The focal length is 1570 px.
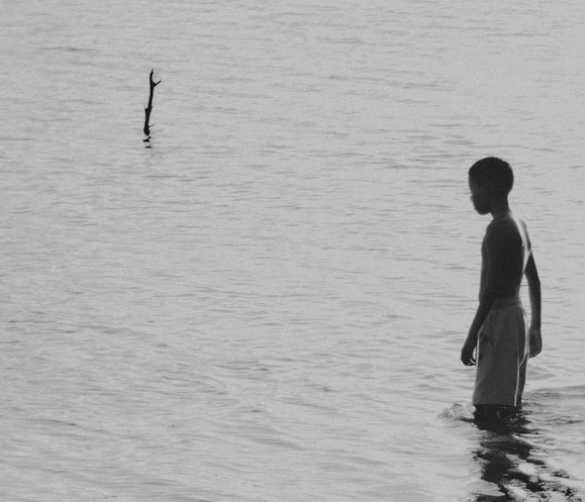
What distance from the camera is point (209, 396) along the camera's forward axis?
13.4m

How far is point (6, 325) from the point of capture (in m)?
16.5

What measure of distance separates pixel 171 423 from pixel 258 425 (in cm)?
71

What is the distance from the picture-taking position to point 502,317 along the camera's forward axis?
10515mm

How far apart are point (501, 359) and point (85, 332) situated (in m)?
6.50

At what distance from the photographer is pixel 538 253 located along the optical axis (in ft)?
68.0

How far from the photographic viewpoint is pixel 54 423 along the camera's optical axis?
41.6ft

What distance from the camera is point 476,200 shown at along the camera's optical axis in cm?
1020

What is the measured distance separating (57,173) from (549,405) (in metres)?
16.3

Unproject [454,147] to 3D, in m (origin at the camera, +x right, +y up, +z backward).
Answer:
(3.16, 2.01, -30.52)

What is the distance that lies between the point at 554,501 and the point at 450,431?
6.62 feet

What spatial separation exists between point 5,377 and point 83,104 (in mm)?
21909

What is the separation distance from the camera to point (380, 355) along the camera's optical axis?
14.9 meters

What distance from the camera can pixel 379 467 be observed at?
11196 millimetres

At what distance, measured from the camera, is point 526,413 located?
12.1 meters

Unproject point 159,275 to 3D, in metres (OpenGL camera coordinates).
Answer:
(-1.61, -0.29, -19.05)

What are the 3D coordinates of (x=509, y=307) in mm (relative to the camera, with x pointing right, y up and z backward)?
(1464, -381, -10506)
